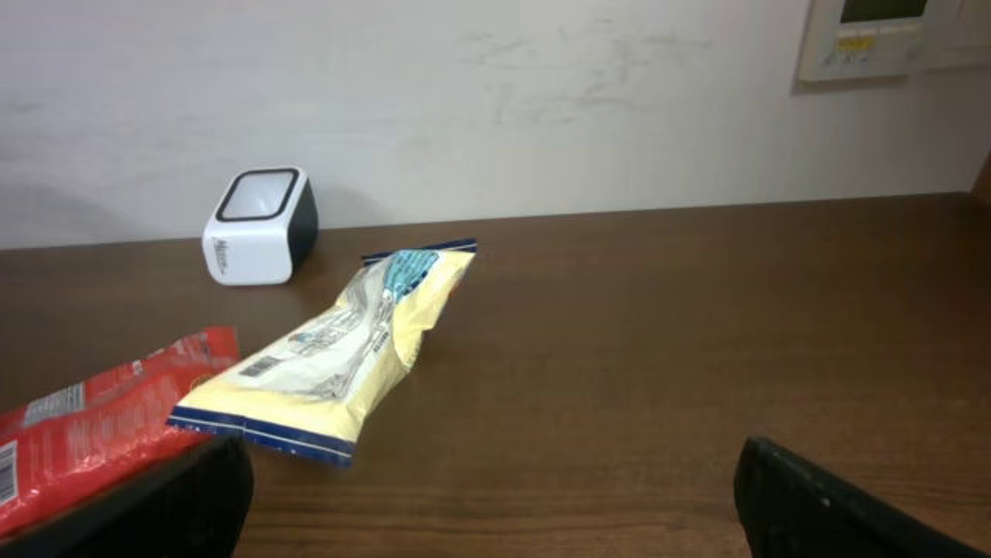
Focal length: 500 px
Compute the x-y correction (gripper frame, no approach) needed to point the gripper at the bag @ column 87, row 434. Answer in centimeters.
left by 24.7 cm, then down by 14.2 cm
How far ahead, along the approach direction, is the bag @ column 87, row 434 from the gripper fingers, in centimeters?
16.2 cm
